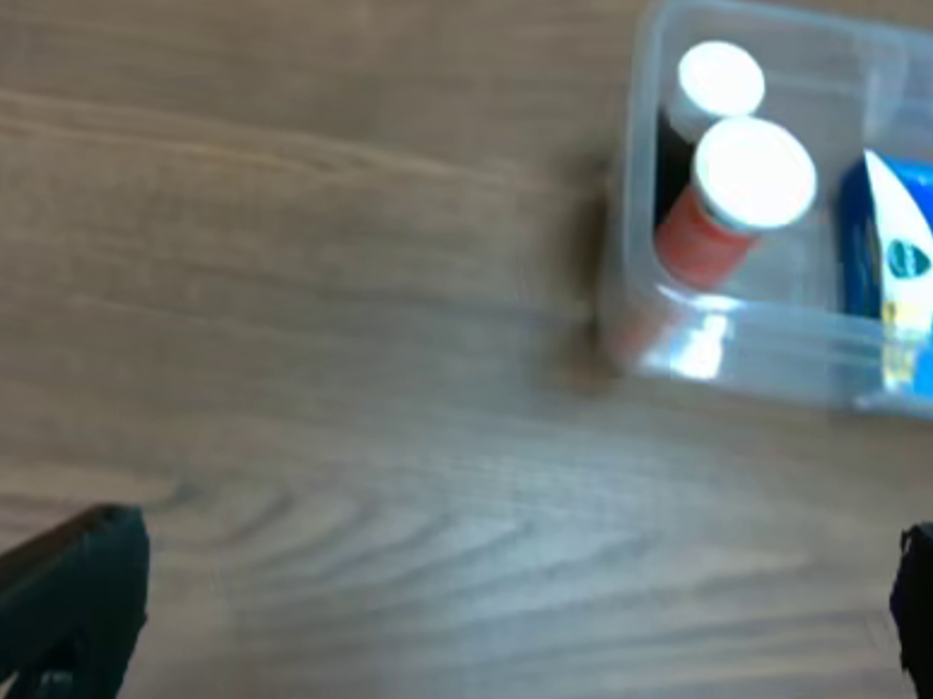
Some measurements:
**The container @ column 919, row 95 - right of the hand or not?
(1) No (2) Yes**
(2) Yes

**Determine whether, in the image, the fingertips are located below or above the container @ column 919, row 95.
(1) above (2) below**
(2) below

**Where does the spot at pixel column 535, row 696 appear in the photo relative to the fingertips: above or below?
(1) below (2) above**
(1) below

